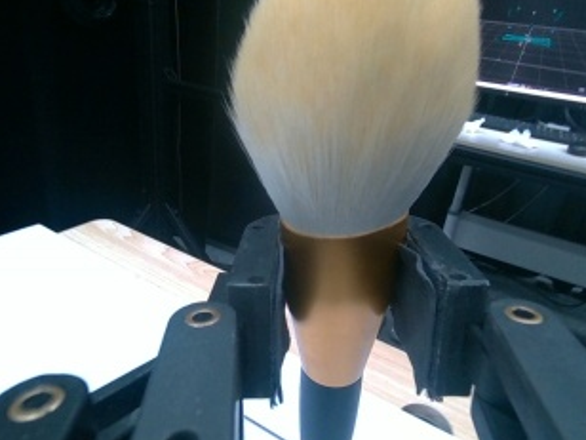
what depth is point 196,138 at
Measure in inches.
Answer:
58.2
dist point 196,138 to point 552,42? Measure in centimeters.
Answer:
118.8
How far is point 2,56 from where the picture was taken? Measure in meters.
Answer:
1.069
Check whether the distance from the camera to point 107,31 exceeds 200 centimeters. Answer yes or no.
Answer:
No
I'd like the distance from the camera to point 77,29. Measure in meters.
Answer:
1.190
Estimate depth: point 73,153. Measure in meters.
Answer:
1.304
